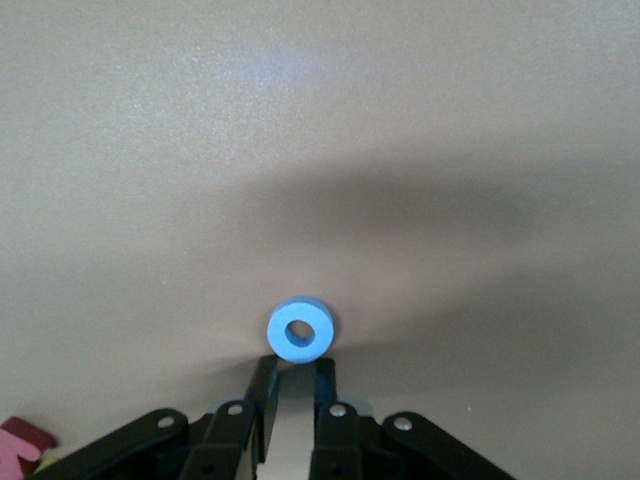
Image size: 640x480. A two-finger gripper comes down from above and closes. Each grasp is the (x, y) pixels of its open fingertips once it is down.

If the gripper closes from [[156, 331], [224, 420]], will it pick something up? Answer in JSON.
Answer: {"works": false, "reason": "misses"}

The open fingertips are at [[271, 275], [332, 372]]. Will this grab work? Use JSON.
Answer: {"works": true}

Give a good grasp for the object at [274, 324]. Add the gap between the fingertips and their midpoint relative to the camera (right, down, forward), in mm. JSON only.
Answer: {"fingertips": [[242, 315], [358, 337]], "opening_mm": 47, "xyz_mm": [-9, 34, 153]}

